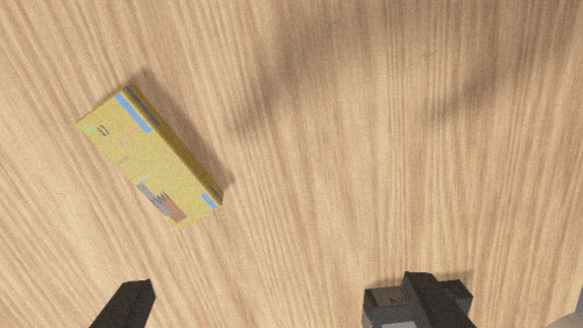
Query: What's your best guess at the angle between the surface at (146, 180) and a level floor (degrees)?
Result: 0
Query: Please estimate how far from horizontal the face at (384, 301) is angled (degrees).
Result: 89
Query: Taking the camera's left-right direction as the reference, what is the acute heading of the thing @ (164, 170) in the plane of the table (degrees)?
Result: 59
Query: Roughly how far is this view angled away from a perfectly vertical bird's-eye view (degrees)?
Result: 24
